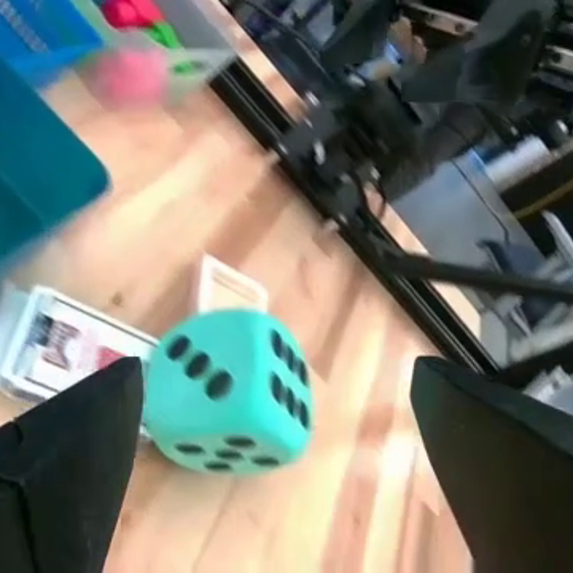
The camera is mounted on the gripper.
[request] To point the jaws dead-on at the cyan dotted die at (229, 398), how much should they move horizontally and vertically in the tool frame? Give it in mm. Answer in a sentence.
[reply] The gripper should go 15 mm to the left and 93 mm down.
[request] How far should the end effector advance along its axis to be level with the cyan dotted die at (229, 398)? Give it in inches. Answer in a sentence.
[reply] The axial distance from the jaws to the cyan dotted die at (229, 398) is 5.7 in.
